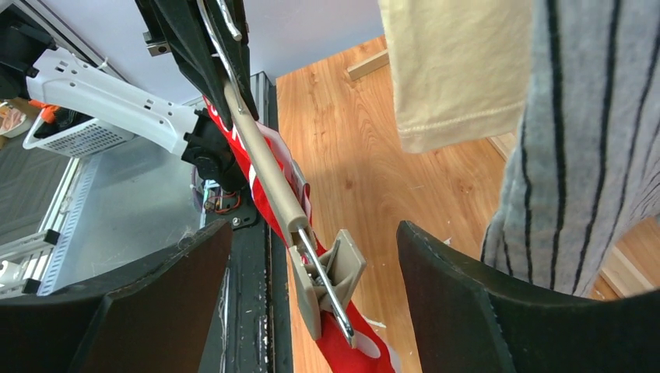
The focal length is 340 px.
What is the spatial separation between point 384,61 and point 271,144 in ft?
1.533

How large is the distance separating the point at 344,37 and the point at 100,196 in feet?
2.177

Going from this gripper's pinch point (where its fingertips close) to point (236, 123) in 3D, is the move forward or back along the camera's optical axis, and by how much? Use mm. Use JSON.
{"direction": "forward", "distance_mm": 55}

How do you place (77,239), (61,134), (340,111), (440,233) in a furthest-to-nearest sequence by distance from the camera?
(61,134)
(77,239)
(340,111)
(440,233)

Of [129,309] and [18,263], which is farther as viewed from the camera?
[18,263]

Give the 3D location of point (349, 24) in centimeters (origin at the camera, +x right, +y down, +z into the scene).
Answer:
(4.7, -34.2, 71.1)

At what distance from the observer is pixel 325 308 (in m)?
0.137

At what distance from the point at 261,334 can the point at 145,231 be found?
348 mm

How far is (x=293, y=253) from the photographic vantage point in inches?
5.44

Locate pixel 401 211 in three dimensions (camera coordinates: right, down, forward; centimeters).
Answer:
(10.6, 3.8, 47.2)

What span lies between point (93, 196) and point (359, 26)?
72.1cm

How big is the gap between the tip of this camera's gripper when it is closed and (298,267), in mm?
21

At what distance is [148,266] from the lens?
0.090 m

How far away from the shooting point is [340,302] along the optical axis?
13.1 centimetres

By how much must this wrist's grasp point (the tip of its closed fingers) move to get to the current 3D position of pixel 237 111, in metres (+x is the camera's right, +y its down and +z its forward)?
(-0.049, -0.065, 0.058)

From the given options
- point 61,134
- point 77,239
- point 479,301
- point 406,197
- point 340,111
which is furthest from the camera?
point 61,134

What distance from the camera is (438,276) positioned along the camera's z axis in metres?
0.095

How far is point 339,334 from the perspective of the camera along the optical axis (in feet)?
0.454

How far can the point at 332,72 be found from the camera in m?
0.695

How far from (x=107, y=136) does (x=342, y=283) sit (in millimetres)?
885

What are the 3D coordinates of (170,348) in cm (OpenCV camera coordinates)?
(-4.3, 4.6, 9.2)

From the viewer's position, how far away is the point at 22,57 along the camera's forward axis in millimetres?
395

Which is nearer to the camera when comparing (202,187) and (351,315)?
(351,315)

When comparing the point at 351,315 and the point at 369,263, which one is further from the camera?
the point at 369,263

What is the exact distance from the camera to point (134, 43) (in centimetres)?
70.6

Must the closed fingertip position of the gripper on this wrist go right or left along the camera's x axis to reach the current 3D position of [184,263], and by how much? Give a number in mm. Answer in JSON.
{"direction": "left", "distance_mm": 37}
